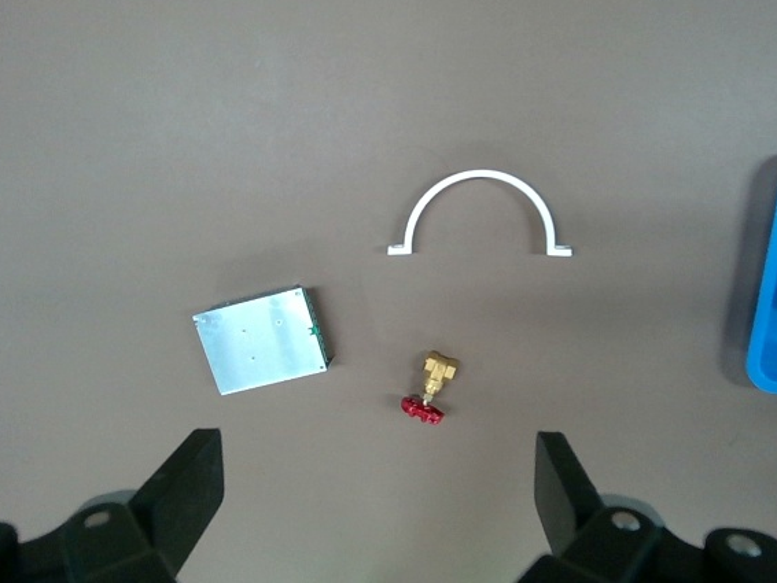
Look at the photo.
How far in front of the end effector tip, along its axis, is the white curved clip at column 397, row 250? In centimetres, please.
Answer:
41.9 centimetres ahead.
